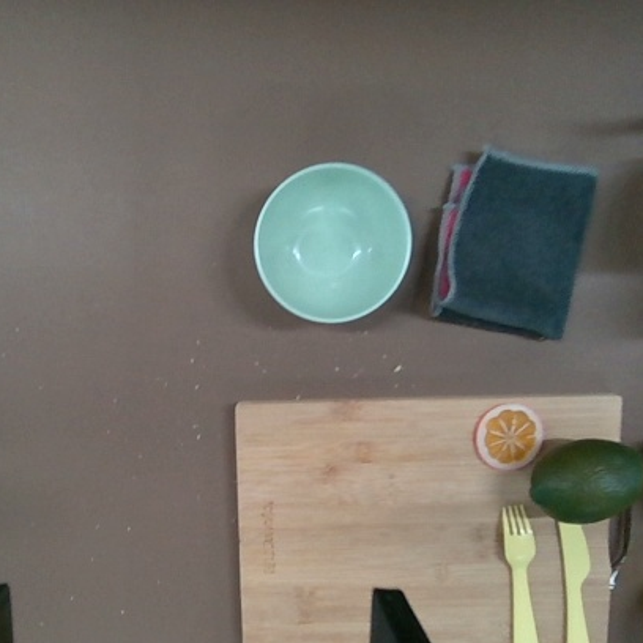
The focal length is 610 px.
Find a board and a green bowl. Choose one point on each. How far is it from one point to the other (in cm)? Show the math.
Board: at (407, 522), depth ≈ 53.3 cm
Green bowl: at (331, 243), depth ≈ 50.1 cm
Gap across the image ≈ 24.8 cm
Depth gap = 53.3 − 50.1 = 3.2 cm
Straight-line distance = √(gap across the image² + depth gap²) = √(24.8² + 3.2²) = 25.0 cm
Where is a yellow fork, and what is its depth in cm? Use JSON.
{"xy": [520, 585], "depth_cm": 53.3}
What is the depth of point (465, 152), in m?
0.503
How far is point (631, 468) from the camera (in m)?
0.461
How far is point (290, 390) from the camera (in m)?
0.536
